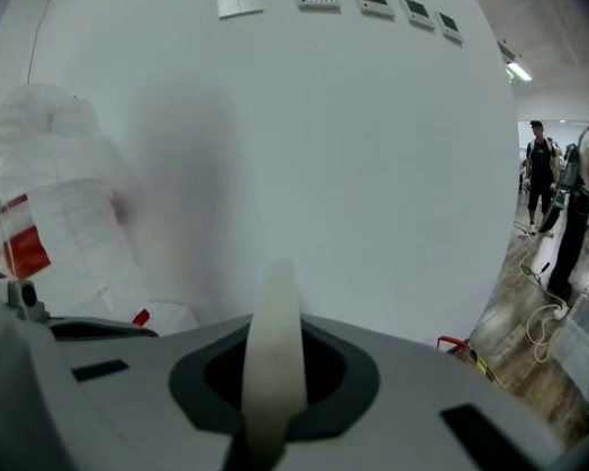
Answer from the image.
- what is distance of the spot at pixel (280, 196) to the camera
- About 29.2 cm.
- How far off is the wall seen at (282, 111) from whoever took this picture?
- About 24.3 cm.
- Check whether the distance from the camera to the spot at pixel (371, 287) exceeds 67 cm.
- No.
